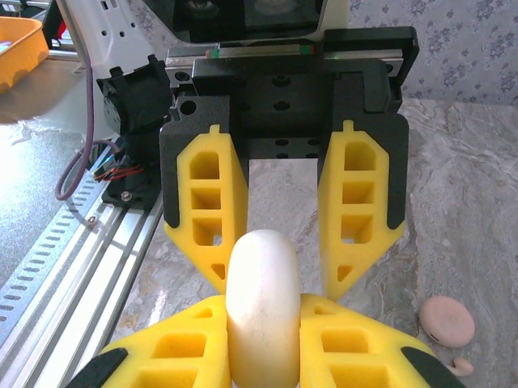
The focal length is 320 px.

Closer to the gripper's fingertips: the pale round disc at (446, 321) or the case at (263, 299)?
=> the case
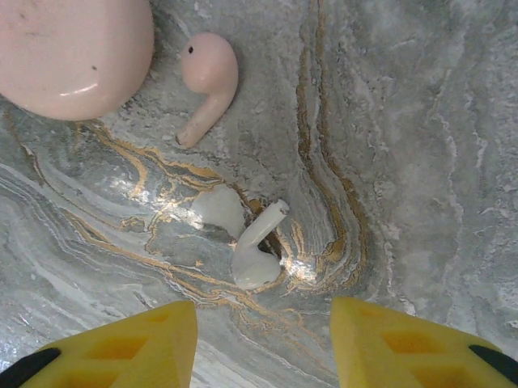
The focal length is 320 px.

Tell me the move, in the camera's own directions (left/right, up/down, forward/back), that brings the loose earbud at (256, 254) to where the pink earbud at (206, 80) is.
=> left by 0.5in, up by 2.0in, back by 1.1in
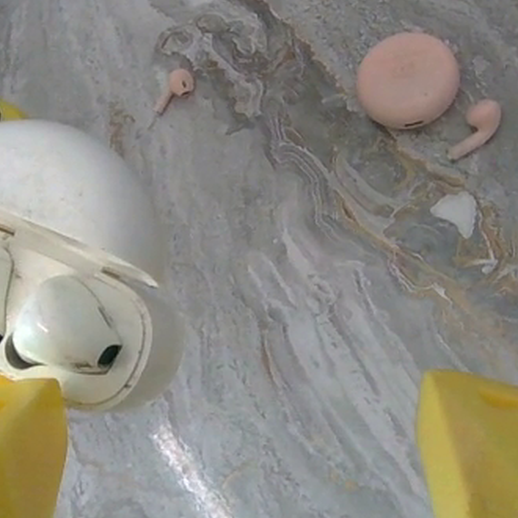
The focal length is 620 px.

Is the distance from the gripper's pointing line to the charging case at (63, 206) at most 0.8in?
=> no
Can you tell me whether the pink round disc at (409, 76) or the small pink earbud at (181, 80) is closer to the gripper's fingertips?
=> the pink round disc
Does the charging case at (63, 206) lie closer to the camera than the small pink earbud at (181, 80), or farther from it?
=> closer
